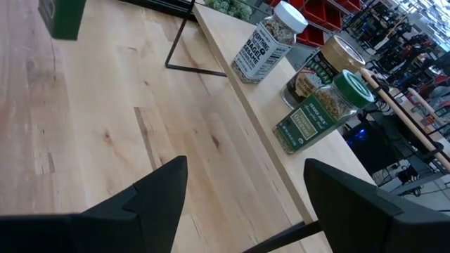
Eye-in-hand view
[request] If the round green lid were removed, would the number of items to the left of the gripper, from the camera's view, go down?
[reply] no
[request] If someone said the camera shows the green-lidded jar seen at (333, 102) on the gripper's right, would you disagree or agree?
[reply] agree
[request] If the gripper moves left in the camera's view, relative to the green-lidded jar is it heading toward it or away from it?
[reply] away from it
